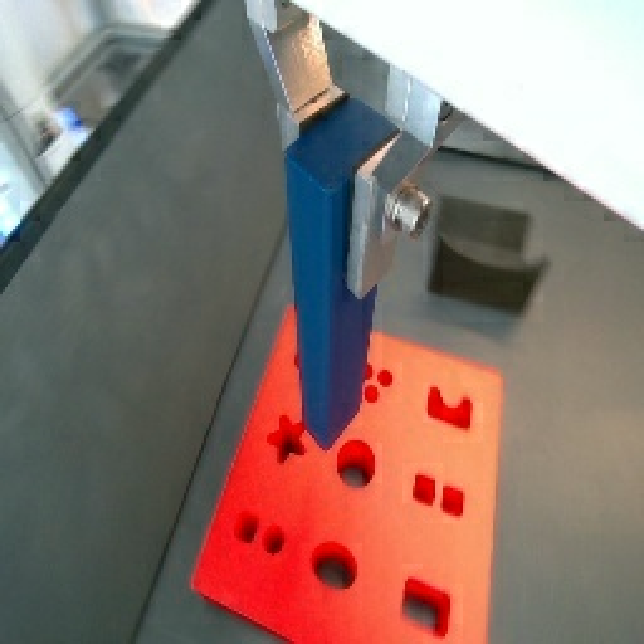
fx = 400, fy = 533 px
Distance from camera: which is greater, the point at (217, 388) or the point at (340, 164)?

That's the point at (217, 388).

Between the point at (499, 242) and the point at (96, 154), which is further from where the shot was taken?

It's the point at (499, 242).

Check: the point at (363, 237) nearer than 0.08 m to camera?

no

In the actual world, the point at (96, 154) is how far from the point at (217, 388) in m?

Looks like 0.219 m.

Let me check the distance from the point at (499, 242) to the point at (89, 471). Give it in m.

Looks like 0.516 m.

